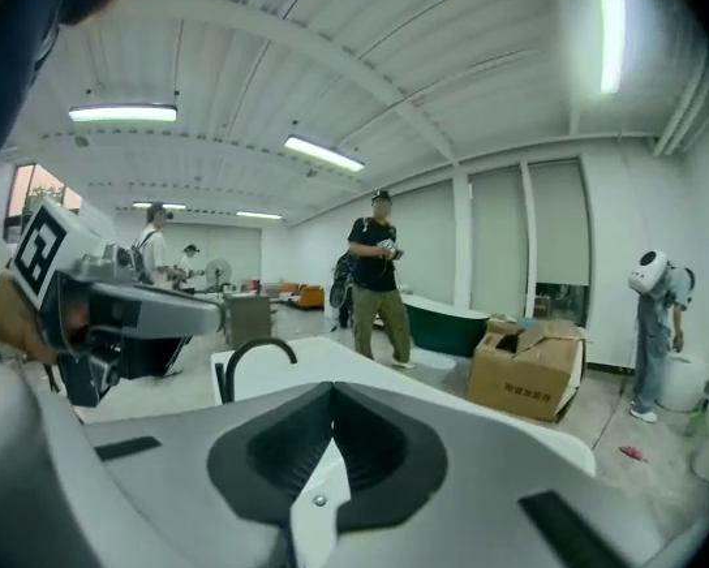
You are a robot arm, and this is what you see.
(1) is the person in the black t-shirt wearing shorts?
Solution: No, long pants.
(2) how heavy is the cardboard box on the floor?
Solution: Can't tell the box's weight from a photo.
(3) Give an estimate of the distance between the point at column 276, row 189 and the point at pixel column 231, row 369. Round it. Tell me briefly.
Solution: roughly 15 feet
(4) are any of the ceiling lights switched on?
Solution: Yes, the ceiling lights are glowing.
